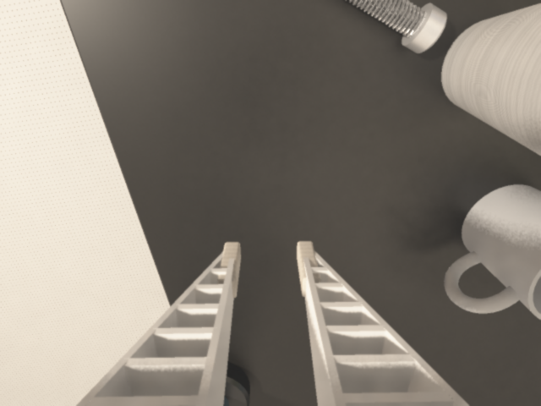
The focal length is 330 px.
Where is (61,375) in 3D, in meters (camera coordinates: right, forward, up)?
(-0.882, 1.401, -0.729)

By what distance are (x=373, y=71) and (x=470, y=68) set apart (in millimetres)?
57

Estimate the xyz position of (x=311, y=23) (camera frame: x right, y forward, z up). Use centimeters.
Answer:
(2.6, 20.7, 11.2)

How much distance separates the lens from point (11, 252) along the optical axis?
1.13m

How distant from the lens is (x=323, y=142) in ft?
0.79

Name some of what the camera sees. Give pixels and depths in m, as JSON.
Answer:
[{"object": "bolt", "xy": [408, 20], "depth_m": 0.193}, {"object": "mug", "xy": [502, 249], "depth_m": 0.232}]

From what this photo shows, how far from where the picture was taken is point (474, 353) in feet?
1.13

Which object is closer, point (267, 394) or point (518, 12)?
point (518, 12)

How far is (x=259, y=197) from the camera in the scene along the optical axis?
0.846ft

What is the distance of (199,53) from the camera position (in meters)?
0.21

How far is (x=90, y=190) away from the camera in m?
1.04

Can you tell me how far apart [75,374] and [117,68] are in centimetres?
160.7

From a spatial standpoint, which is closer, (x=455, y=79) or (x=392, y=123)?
(x=455, y=79)

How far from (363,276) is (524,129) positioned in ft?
0.59

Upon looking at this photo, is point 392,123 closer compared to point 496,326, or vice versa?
point 392,123

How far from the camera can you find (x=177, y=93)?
8.75 inches

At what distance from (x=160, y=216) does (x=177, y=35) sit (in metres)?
0.13

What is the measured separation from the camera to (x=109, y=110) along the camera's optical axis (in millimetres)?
225
